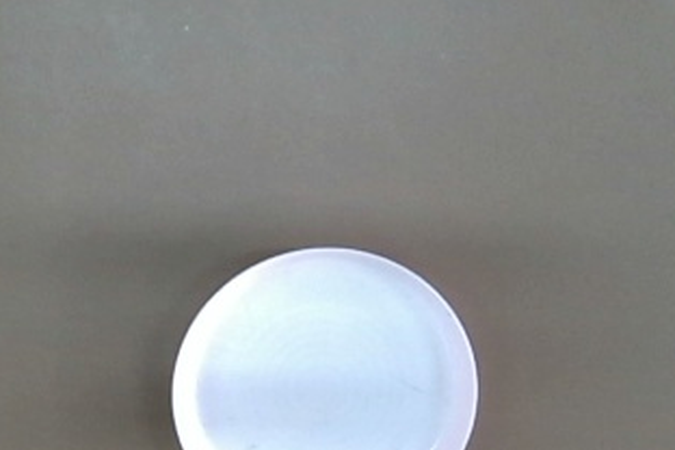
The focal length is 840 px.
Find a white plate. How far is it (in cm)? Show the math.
Position in the image: (325, 371)
Opposite edges: (174, 393), (477, 393)
Span in pixels = 477 − 174 = 303 px
True span ≈ 18.5 cm
Depth = focal length × true span ÷ span in pixels = 840 × 18.5 ÷ 303 = 51.3 cm
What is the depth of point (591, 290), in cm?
50.8
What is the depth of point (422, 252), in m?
0.505
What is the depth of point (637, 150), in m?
0.488
